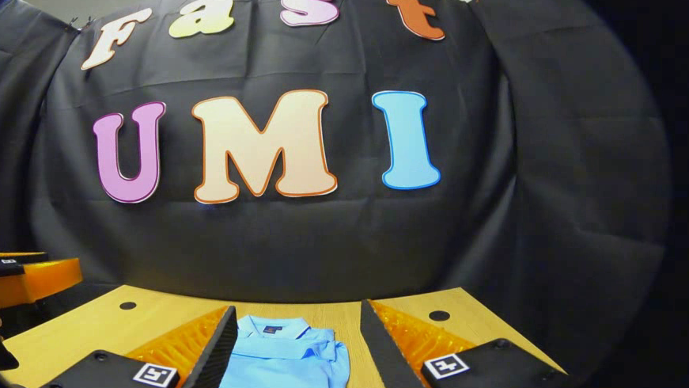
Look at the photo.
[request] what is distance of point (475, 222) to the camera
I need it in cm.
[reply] 72.1 centimeters
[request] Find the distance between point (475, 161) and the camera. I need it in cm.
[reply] 70.9 centimeters
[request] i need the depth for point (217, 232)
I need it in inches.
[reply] 22.3 inches
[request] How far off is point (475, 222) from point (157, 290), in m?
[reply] 1.006 meters
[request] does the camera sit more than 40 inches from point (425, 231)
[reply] no
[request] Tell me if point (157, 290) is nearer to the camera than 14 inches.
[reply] no
